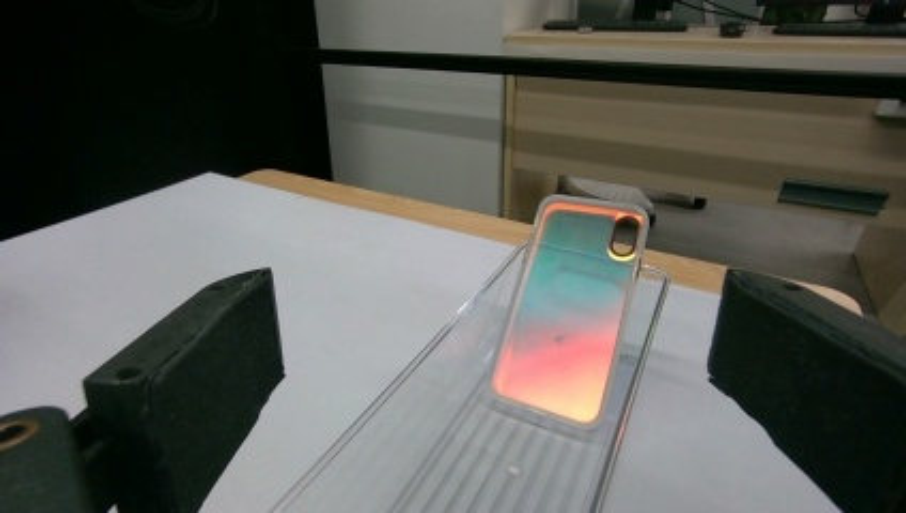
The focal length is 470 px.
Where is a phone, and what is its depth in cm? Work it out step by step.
Pixel: (558, 353)
Edges: (542, 412), (599, 202)
Apparent size = sqrt((599 - 542)**2 + (412 - 202)**2) = 218 px
True size ~ 14.4 cm
Distance from the camera = focal length * true size / apparent size = 470 * 14.4 / 218 = 31.0 cm
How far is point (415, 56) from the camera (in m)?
1.225
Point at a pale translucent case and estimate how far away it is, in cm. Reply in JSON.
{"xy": [439, 454], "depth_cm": 26.0}
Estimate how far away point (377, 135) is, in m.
1.770
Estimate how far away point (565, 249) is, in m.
0.312
